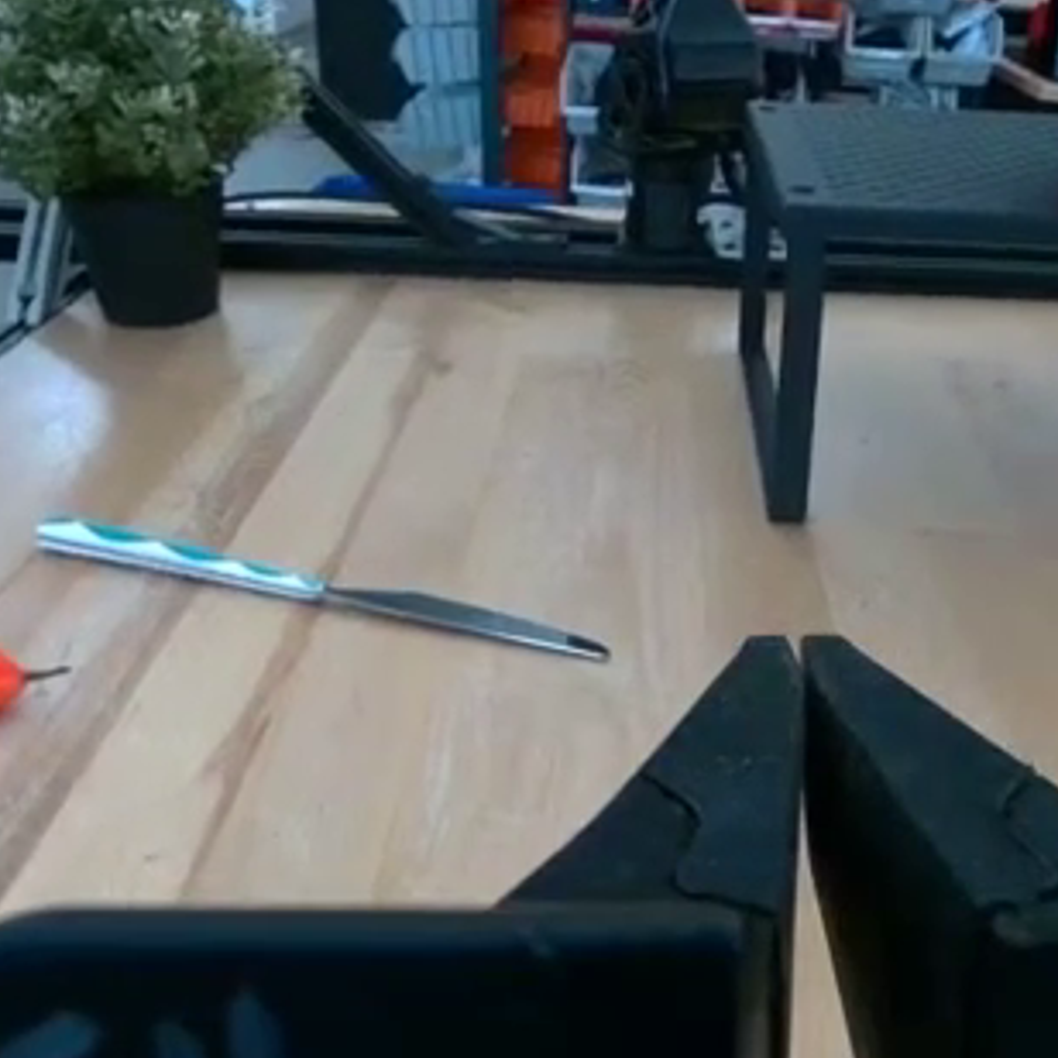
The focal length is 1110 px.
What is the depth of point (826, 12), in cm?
227.7
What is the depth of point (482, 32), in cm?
265.6
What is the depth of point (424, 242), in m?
0.735
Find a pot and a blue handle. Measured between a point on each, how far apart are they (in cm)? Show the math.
Pot: pixel (149, 259), depth ≈ 60.6 cm
Blue handle: pixel (317, 582), depth ≈ 41.1 cm
Difference across the image ≈ 22.5 cm
Depth difference = 60.6 - 41.1 = 19.5 cm
Distance = sqrt(difference across the image^2 + depth difference^2) = sqrt(22.5^2 + 19.5^2) = 29.8 cm
